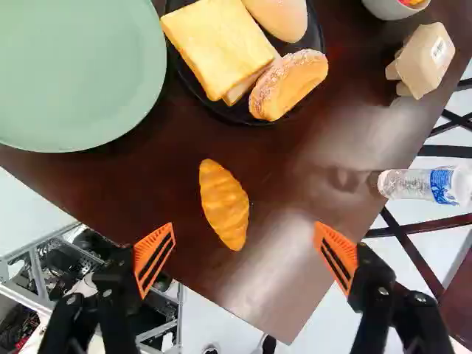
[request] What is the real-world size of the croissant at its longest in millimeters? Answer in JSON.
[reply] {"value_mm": 124}
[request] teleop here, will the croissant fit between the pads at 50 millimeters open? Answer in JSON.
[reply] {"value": false}
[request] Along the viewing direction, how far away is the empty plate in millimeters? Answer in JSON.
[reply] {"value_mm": 212}
